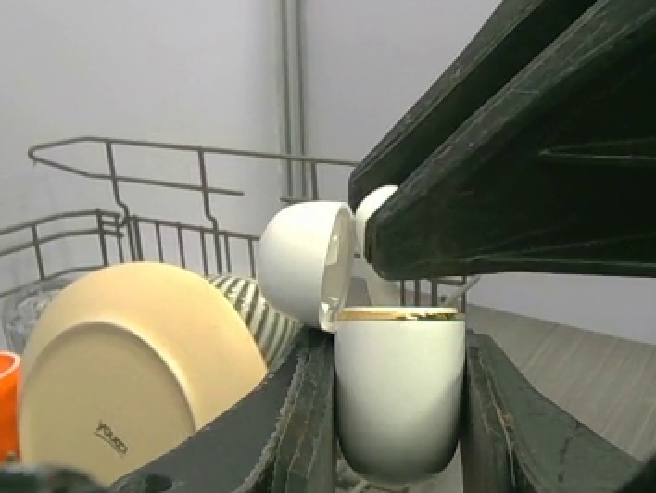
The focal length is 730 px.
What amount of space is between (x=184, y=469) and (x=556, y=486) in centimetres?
4.0

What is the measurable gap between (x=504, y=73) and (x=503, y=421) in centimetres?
8.0

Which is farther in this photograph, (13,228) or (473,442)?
(13,228)

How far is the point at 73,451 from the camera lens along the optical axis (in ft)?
1.361

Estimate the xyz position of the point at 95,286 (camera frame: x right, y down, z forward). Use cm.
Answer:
(-12.8, 2.2, 42.3)

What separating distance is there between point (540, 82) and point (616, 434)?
22.75 inches

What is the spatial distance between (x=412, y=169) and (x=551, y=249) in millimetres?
33

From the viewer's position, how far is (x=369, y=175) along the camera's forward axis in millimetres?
152

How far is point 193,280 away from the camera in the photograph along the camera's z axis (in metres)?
0.397

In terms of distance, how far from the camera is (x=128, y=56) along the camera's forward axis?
0.824 meters

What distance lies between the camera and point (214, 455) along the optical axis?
0.086 m

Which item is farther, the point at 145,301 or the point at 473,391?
the point at 145,301

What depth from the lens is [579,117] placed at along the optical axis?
128 millimetres

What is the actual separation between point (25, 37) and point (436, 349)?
2.341 feet

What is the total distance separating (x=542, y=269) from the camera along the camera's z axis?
0.140 m

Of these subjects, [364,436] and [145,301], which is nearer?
[364,436]

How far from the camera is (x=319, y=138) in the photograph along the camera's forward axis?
3.444 ft

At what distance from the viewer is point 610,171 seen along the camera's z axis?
5.25 inches

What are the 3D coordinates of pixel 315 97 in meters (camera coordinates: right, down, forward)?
(-0.014, -0.209, 1.037)

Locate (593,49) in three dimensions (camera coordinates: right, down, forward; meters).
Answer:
(0.044, -0.033, 0.118)

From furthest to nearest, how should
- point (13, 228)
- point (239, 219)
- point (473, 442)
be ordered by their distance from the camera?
point (239, 219), point (13, 228), point (473, 442)

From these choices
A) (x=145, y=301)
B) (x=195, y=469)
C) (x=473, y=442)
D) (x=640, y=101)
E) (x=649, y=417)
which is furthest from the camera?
(x=649, y=417)
